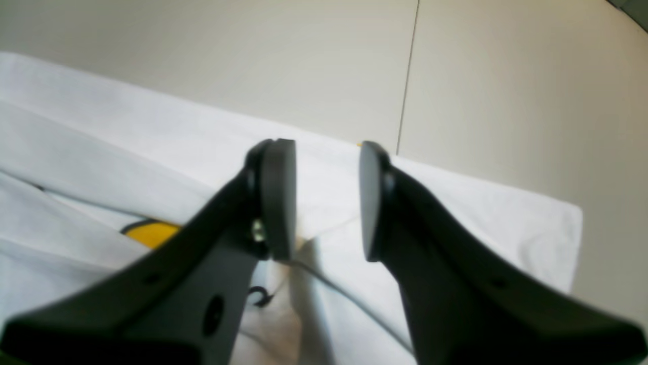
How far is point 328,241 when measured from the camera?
0.202 m

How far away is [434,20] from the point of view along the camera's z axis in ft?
1.050

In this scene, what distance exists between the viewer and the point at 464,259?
0.062 m

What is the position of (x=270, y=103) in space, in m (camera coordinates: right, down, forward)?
(-0.046, -0.066, 0.232)

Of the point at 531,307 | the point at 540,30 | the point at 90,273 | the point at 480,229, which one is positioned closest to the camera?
the point at 531,307

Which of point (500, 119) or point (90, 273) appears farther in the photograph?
point (500, 119)

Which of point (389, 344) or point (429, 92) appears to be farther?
point (429, 92)

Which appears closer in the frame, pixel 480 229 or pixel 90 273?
pixel 90 273

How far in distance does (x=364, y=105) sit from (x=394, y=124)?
32 millimetres

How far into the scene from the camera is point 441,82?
286 mm

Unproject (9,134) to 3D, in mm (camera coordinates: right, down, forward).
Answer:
(-209, -32, 180)

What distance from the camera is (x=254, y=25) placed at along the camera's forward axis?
10.16 inches

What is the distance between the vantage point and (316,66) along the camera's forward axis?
10.13 inches

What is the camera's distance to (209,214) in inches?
3.11

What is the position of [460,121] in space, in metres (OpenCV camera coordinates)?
(0.134, -0.060, 0.273)

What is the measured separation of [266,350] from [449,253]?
0.151 metres

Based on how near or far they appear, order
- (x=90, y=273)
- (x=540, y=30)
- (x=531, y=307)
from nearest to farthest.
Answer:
(x=531, y=307)
(x=90, y=273)
(x=540, y=30)

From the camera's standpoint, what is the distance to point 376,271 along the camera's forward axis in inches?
7.95

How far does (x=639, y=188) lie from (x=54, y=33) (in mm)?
571

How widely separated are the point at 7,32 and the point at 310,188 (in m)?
0.258

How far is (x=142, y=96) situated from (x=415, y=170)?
22.6 centimetres

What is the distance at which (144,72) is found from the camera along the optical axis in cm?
21.7

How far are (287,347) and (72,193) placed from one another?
0.168 metres
